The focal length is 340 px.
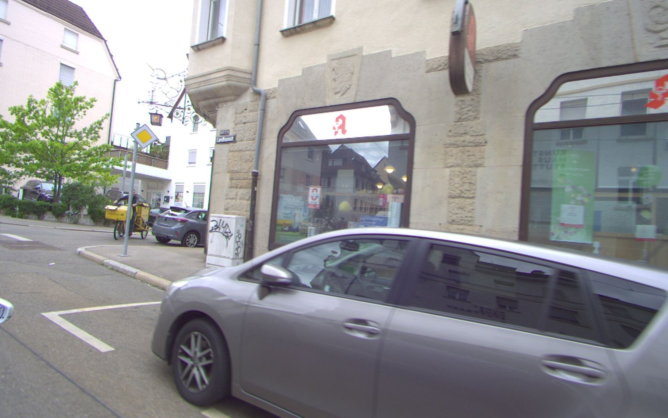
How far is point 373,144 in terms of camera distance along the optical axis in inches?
242

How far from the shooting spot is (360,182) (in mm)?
11691

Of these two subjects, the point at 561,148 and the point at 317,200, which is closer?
the point at 561,148

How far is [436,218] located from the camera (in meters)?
5.42

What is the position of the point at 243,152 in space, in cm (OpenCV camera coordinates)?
(-207, -142, 774)

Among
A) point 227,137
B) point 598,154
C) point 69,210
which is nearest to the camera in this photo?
point 598,154

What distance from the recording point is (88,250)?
821 cm

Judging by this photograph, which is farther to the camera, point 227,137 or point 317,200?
point 227,137

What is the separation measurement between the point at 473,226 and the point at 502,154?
1.09 metres

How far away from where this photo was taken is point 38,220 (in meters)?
15.6

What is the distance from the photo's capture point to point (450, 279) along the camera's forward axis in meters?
2.91

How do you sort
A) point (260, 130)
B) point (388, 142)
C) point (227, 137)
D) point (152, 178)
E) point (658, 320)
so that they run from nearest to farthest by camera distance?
1. point (658, 320)
2. point (388, 142)
3. point (260, 130)
4. point (227, 137)
5. point (152, 178)

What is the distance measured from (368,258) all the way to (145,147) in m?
6.73

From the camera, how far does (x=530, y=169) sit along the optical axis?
4822mm

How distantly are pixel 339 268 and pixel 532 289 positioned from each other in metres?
1.93

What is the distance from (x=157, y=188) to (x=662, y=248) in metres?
34.1

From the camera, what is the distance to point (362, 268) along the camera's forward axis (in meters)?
3.82

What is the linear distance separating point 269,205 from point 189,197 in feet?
79.6

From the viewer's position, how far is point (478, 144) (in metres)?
5.16

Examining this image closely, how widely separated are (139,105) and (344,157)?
6.11 m

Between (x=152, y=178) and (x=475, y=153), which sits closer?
(x=475, y=153)

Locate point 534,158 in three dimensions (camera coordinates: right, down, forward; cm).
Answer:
(299, -87, 515)

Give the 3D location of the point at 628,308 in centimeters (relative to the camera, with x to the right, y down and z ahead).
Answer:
(225, 66, 263)
